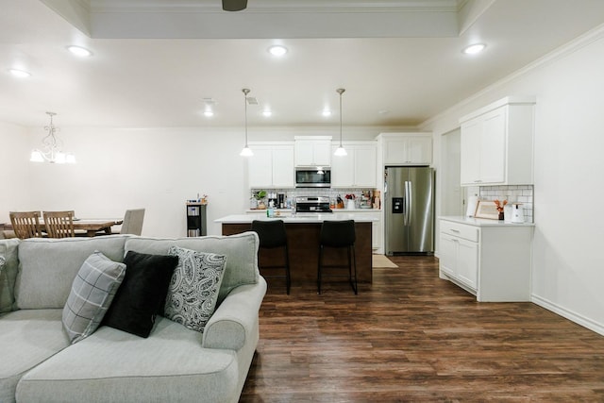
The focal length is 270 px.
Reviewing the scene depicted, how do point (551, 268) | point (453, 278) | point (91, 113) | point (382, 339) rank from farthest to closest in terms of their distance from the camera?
point (91, 113) > point (453, 278) > point (551, 268) > point (382, 339)

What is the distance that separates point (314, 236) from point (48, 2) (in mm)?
3276

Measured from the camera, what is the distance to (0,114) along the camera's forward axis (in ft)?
15.8

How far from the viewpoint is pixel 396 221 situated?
5.20 m

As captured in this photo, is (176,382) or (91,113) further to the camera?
(91,113)

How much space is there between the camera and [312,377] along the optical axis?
181 centimetres

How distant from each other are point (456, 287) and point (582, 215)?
4.98ft

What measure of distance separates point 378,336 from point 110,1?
3684mm

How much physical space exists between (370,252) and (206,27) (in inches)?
123

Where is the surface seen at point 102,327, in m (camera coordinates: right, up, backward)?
(-1.12, -0.71, -1.53)

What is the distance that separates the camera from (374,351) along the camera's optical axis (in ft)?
6.89

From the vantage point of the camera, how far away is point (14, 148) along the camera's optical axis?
5.38m

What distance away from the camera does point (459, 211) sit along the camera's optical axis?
499 cm

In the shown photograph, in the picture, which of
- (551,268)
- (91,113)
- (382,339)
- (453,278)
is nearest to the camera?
(382,339)

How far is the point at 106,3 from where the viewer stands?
2354 millimetres

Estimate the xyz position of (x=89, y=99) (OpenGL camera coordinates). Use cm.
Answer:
(-318, 152, -407)

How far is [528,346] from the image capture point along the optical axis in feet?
7.09

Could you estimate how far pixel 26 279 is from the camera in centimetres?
179

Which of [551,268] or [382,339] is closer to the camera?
[382,339]

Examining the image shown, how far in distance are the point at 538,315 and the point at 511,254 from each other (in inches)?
25.2

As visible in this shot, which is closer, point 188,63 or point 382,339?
point 382,339

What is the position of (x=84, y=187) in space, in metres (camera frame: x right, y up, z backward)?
(-4.57, 0.30, -5.71)

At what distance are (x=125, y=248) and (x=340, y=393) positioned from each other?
1686 mm
